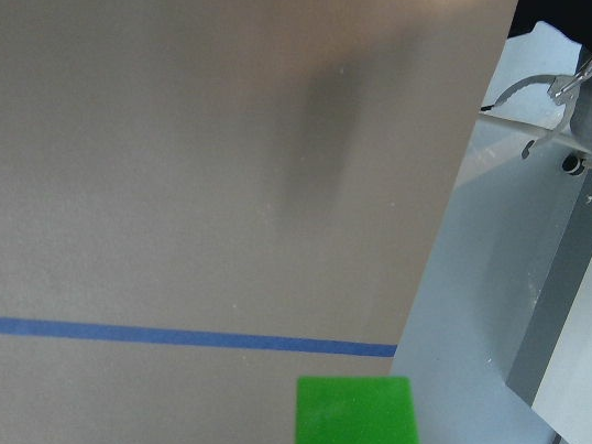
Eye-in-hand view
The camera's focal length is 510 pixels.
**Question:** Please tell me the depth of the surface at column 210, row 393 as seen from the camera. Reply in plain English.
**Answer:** About 0.335m from the camera.

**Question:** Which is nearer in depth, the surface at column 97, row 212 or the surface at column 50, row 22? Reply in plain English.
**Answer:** The surface at column 50, row 22, by the look of it.

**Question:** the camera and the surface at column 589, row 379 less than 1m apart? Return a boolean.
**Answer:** False

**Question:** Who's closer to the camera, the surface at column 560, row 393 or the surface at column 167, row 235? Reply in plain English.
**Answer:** The surface at column 167, row 235, it seems.

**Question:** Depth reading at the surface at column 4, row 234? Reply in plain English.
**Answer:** Roughly 0.266m.

